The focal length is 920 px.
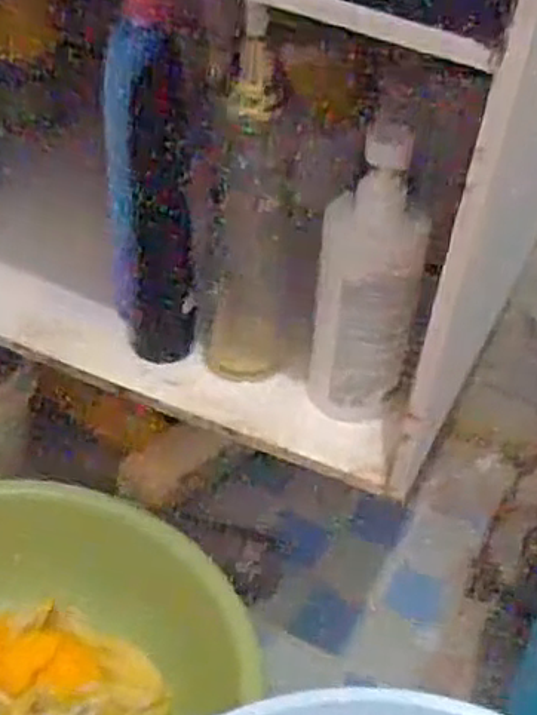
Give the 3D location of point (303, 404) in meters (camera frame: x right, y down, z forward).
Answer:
(0.026, 0.035, 0.692)

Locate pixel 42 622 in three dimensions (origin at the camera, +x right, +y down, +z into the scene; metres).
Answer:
(-0.206, 0.240, 0.824)

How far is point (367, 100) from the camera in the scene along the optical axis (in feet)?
1.92

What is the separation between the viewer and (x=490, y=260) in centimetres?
96.4

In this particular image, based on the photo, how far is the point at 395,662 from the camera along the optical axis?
36.52 inches

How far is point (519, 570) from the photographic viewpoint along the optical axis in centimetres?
98.4

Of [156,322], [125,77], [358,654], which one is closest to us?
[125,77]

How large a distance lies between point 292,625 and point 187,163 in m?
0.49

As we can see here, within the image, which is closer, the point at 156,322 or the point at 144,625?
the point at 156,322

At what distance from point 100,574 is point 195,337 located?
0.930ft

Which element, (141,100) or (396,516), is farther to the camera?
(396,516)

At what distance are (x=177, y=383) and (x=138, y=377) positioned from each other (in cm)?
2.9

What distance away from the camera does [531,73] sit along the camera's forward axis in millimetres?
875

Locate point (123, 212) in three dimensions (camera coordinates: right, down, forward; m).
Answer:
(-0.100, -0.099, 0.666)

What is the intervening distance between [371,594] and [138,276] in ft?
1.49

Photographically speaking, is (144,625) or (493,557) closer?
(144,625)

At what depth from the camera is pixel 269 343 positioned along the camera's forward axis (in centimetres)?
68.8

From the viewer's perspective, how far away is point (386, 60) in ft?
1.89

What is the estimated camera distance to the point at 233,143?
0.64 meters

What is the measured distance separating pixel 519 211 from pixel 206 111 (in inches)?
16.87

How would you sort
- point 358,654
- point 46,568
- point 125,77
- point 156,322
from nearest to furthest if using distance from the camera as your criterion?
point 125,77
point 156,322
point 46,568
point 358,654

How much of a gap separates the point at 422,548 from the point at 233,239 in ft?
1.54

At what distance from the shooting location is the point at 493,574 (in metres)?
0.98
